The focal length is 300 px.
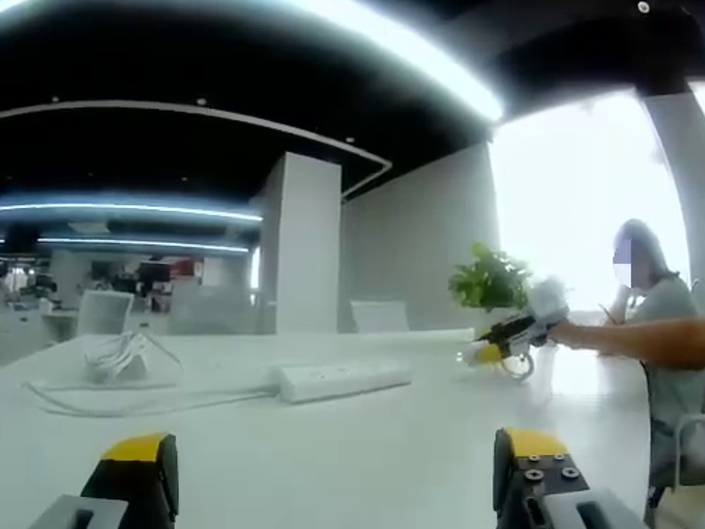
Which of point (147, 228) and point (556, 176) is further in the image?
point (147, 228)

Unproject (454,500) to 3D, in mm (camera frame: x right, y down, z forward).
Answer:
(67, 139, 129)

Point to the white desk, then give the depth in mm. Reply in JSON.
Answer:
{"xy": [331, 494], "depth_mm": 140}

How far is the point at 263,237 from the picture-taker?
3.495 metres

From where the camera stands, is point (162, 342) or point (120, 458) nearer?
point (120, 458)

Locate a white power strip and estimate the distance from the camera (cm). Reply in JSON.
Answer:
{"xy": [344, 377], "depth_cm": 36.2}

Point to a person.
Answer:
(663,327)

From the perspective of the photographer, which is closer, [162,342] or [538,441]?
[538,441]

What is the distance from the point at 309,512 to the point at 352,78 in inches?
103.44

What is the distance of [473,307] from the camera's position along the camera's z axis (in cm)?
98.8

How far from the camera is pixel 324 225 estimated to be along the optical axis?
334.6 centimetres

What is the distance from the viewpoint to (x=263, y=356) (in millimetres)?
605

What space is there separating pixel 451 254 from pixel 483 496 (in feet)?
9.112

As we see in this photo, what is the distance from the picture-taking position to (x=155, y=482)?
5.4cm

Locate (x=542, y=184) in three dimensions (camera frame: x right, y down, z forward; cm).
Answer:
(154.8, -69.2, 199.5)

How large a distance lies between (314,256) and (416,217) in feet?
3.953

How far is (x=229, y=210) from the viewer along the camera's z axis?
4.484 meters

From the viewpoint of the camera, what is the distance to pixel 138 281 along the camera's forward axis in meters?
3.898

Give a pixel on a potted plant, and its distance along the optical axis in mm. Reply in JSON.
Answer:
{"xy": [490, 277], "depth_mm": 959}

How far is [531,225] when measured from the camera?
2.098 m

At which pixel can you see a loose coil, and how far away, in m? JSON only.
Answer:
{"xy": [122, 359], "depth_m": 0.313}

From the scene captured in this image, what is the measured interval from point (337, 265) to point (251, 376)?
298.2 cm
